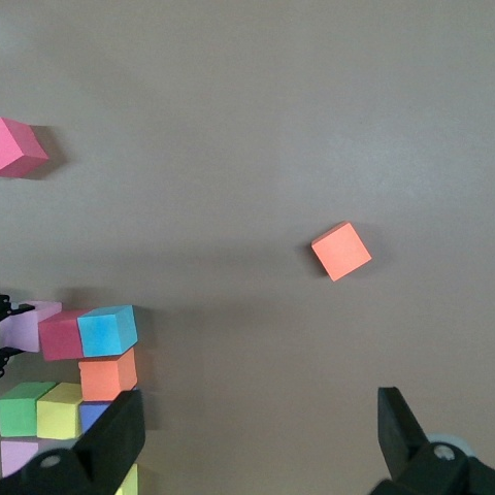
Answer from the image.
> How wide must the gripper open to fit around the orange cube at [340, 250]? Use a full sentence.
The physical width of the orange cube at [340, 250] comes out to 0.064 m.
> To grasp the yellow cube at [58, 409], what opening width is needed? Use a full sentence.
The yellow cube at [58, 409] has a width of 0.064 m.
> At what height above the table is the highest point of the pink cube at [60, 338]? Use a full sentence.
The top of the pink cube at [60, 338] is 0.068 m above the table.
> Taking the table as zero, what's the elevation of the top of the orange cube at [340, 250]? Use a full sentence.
Measured up from the table, the highest point of the orange cube at [340, 250] is at 0.060 m.
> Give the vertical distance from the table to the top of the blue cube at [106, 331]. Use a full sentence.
The top of the blue cube at [106, 331] is 0.062 m above the table.
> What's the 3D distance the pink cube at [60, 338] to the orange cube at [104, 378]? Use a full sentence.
A string stretched from the pink cube at [60, 338] to the orange cube at [104, 378] would measure 0.087 m.
